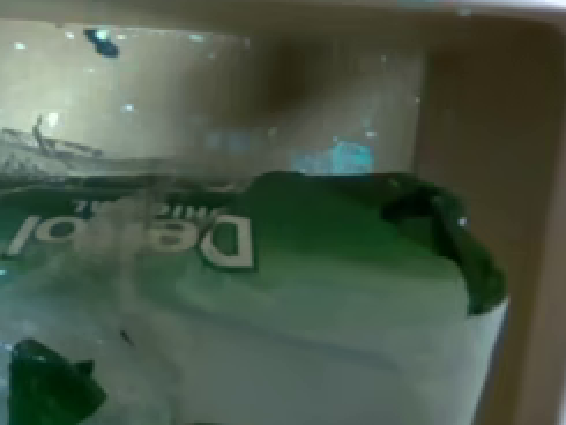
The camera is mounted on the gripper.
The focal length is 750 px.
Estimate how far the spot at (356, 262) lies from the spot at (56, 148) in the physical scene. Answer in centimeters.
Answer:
13.5 cm.
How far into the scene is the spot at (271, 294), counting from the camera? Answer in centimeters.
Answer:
5.9 cm.
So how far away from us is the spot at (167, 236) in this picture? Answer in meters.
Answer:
0.063 m.
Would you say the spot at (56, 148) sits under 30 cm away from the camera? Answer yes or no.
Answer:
Yes.
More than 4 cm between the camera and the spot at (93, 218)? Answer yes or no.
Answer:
Yes.
